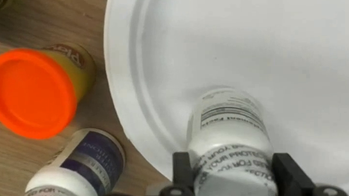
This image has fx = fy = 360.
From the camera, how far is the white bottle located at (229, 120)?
17.5 cm

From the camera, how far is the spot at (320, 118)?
22.2 cm

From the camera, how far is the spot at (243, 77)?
22.2 cm

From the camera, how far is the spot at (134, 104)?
22.5 cm

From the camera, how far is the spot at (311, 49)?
21.0 cm

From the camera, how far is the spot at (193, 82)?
22.7 cm

